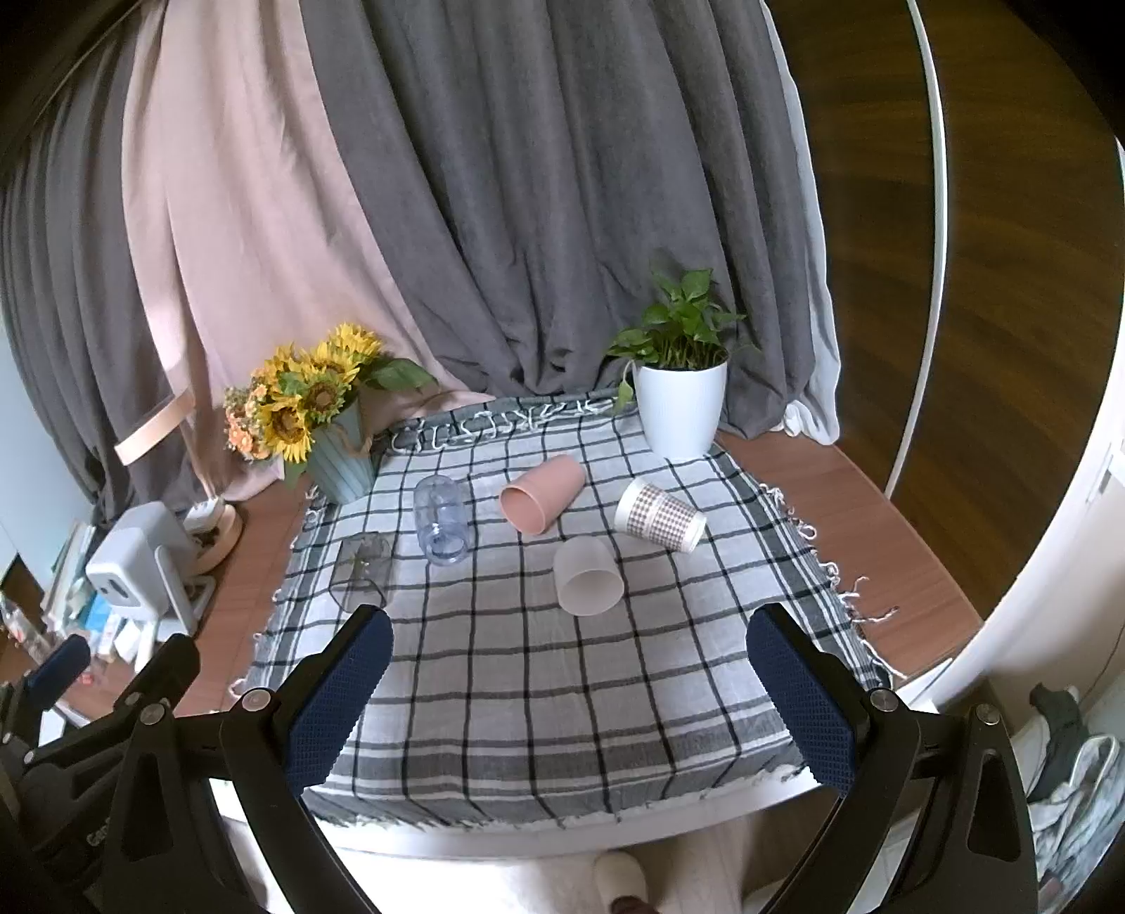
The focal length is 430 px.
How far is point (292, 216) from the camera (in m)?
0.48
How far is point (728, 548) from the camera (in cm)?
49.4
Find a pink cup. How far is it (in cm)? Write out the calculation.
Pixel: (545, 490)
Edges: (511, 522), (574, 459)
Span in the image = √((574 − 511)² + (522 − 459)²) = 89 px
True span ≈ 11.9 cm
Depth = focal length × true span / span in the image = 430 × 11.9 / 89 = 57.5 cm
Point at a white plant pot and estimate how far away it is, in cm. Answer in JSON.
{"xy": [681, 404], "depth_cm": 57.7}
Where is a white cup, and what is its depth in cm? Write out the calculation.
Pixel: (588, 578)
Edges: (577, 537), (596, 614)
Span in the image = √((596 − 577)² + (614 − 537)²) = 79 px
True span ≈ 8.5 cm
Depth = focal length × true span / span in the image = 430 × 8.5 / 79 = 46.3 cm
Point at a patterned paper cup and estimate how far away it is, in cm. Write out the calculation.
Pixel: (646, 512)
Edges: (620, 499), (698, 541)
Span in the image = √((698 − 620)² + (541 − 499)²) = 89 px
True span ≈ 10.2 cm
Depth = focal length × true span / span in the image = 430 × 10.2 / 89 = 49.3 cm
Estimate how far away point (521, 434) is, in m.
0.76
